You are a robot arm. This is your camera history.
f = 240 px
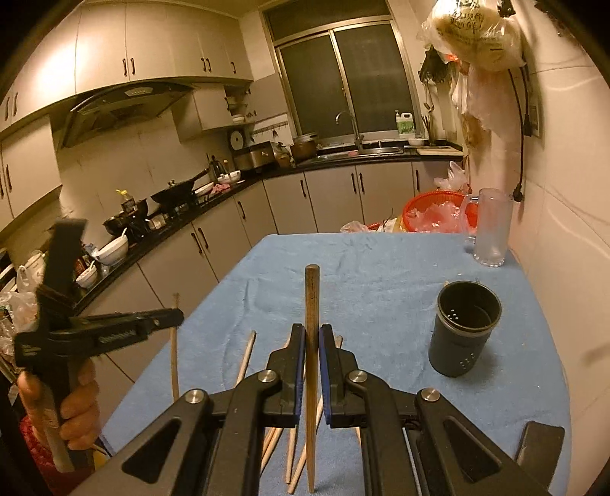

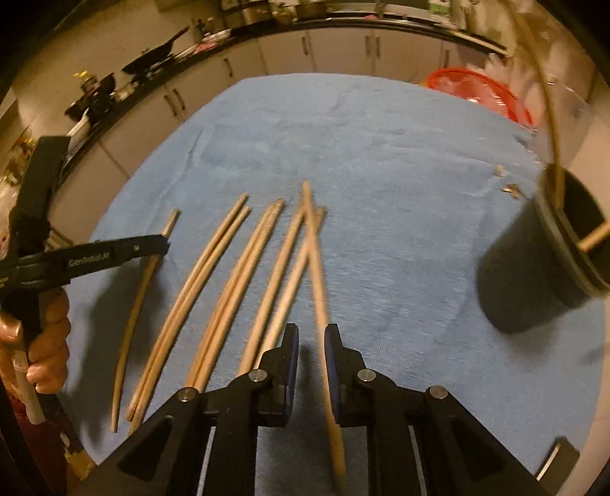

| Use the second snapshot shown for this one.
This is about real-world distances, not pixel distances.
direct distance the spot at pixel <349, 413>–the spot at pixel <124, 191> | 39.2 centimetres |
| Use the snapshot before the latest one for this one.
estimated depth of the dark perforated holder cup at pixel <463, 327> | 19.6 centimetres |
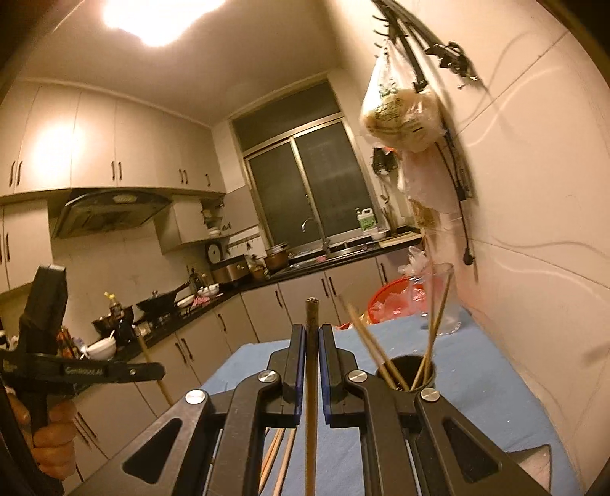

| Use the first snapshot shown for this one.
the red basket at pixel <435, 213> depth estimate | 63.7 centimetres |
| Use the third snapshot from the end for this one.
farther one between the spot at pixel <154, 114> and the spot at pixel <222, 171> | The spot at pixel <222, 171> |
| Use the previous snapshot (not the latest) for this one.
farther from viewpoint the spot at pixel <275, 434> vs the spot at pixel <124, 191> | The spot at pixel <124, 191> |
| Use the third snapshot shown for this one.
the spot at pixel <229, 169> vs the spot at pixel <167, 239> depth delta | 52.4 centimetres |
